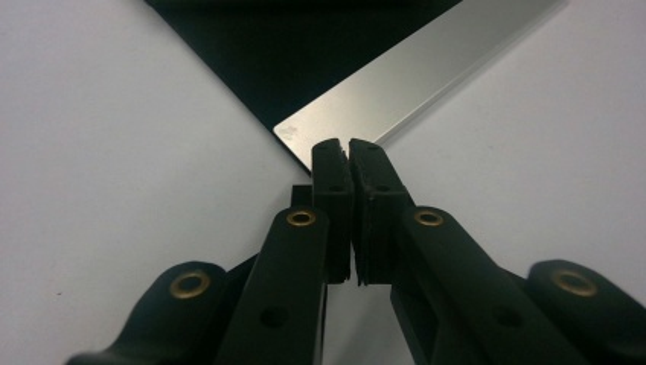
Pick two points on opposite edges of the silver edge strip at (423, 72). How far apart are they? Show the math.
Actual span ≈ 2.8 cm
Opposite edges: (402, 42), (438, 95)
Apparent span = √((438 − 402)² + (95 − 42)²) = 64 px
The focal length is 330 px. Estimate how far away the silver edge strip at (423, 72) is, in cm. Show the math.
Distance = focal length × actual span / apparent span = 330 × 2.8 / 64 = 14.4 cm
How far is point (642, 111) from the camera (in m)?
0.13
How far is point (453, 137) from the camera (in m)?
0.13
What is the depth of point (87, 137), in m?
0.13
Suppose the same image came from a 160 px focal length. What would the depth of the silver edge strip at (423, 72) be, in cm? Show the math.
Distance = focal length × actual span / apparent span = 160 × 2.8 / 64 = 7.0 cm
